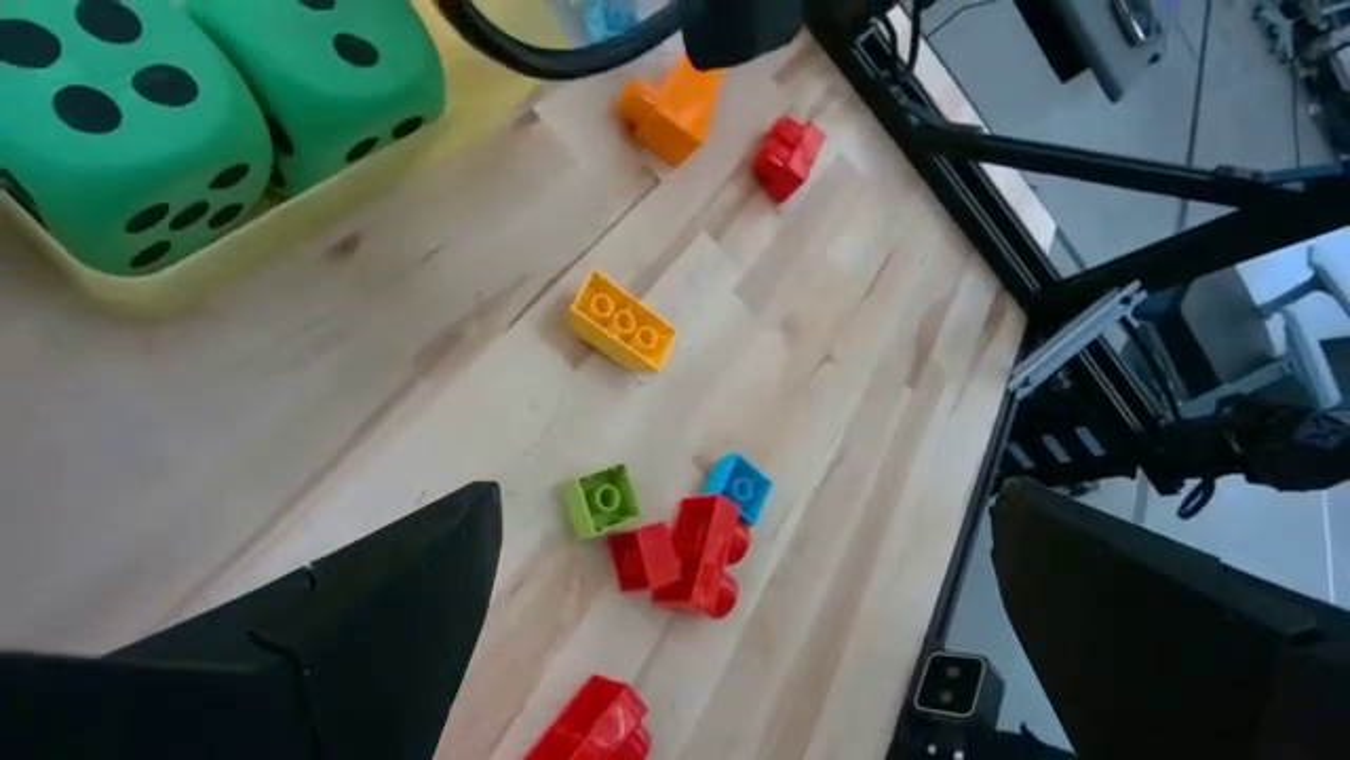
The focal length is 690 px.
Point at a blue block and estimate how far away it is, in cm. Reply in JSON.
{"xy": [733, 482], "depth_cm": 40.7}
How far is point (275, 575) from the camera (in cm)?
28.4
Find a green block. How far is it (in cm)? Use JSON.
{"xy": [598, 495], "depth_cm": 35.3}
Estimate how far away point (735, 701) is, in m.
0.391
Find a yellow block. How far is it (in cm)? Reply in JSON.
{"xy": [616, 324], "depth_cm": 39.1}
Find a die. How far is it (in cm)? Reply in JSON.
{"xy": [133, 148], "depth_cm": 22.3}
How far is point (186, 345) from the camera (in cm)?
28.8
